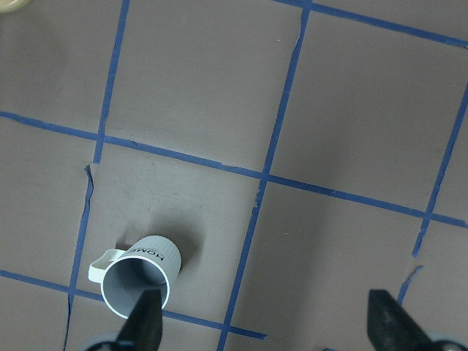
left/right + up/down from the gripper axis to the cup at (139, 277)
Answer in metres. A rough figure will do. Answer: 0.16 m to the left, 0.13 m down
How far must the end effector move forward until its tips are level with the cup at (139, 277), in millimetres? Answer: about 330 mm
